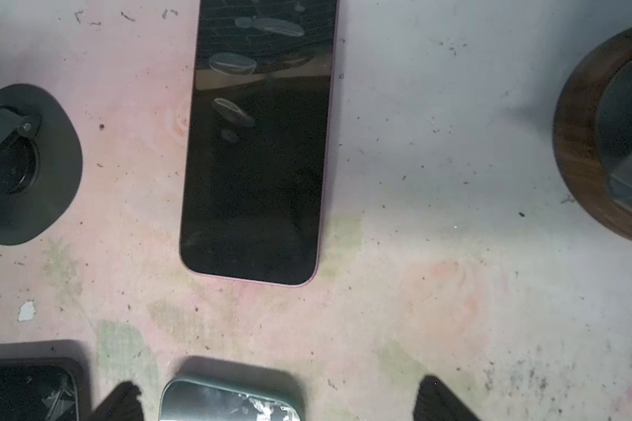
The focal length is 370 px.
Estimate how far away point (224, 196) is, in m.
0.188
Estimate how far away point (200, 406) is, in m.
0.182
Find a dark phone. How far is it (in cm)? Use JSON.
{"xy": [269, 11], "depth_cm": 18.6}
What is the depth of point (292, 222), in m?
0.182
